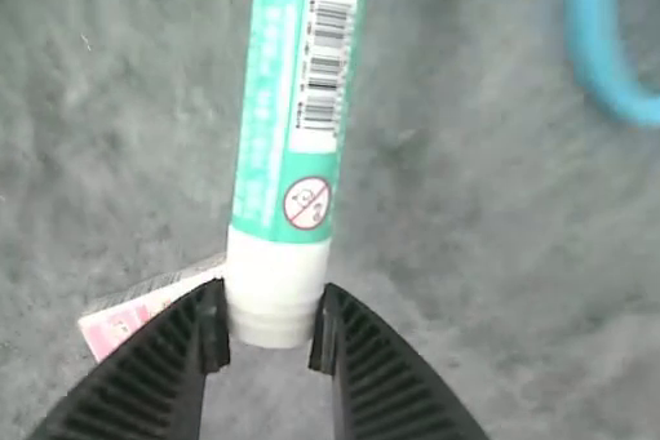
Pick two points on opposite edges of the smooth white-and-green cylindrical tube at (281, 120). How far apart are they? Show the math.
True span ≈ 2.0 cm
Edge pixels: (241, 116), (341, 126)
Apparent span = √((341 - 241)² + (126 - 116)²) = 100 px
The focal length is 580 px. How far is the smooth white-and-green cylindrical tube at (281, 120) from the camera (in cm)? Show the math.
Depth = focal length × true span / apparent span = 580 × 2.0 / 100 = 11.6 cm
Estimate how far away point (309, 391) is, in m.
0.202
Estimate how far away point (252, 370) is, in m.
0.200
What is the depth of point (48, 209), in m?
0.183
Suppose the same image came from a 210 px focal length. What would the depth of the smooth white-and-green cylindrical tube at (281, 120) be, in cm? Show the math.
Depth = focal length × true span / apparent span = 210 × 2.0 / 100 = 4.2 cm
